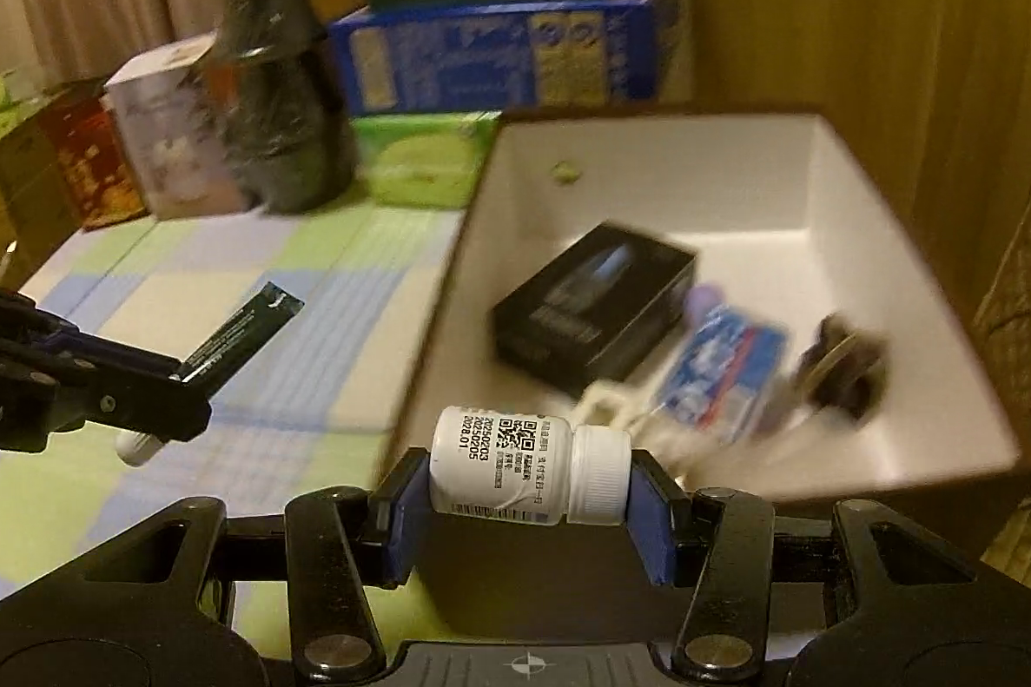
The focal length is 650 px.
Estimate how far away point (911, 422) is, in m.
0.303
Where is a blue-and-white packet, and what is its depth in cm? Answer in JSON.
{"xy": [719, 369], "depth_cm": 34.5}
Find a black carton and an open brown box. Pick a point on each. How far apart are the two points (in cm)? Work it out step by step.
Black carton: at (594, 301), depth ~ 40.0 cm
Open brown box: at (834, 160), depth ~ 42.0 cm
Gap in the image plane ~ 20.5 cm
Depth gap = 42.0 - 40.0 = 2.0 cm
Distance = sqrt(gap in the image plane**2 + depth gap**2) = sqrt(20.5**2 + 2.0**2) = 20.6 cm
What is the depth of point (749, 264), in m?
0.485
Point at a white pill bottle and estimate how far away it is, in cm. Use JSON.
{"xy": [530, 477], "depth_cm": 13.3}
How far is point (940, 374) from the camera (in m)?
0.269
